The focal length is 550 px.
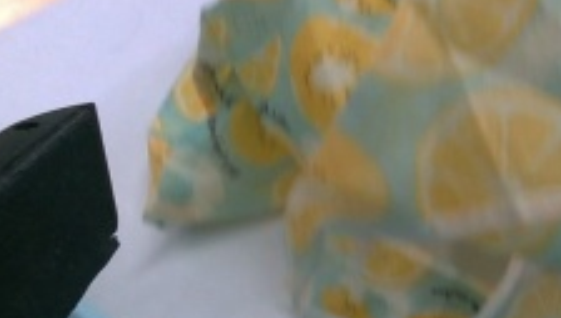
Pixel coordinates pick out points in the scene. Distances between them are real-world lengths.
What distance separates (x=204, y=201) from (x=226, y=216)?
0.057 feet

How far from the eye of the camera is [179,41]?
38.0cm

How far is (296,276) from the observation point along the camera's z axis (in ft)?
0.921

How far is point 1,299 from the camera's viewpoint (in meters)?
0.067

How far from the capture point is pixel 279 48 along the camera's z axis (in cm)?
24.1

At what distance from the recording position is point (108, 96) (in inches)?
13.91

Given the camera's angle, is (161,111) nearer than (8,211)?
No

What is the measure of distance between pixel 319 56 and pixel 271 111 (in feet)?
0.134

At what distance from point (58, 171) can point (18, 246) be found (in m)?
0.012

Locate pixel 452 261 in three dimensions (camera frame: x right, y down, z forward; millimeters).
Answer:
(87, 52, 267)

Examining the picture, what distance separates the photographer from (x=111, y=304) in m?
0.278

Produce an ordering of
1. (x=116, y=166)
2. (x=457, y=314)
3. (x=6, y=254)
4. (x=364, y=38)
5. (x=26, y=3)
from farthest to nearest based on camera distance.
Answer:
(x=26, y=3) → (x=116, y=166) → (x=457, y=314) → (x=364, y=38) → (x=6, y=254)

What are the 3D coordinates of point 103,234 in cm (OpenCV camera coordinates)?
(-2.7, 1.2, 8.6)

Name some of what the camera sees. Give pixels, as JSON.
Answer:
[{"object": "cloth", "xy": [442, 126]}]

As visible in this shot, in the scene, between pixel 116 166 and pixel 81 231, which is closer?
pixel 81 231

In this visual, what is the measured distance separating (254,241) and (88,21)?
0.664 feet

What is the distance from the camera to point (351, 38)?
223mm

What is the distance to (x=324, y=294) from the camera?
0.276 metres
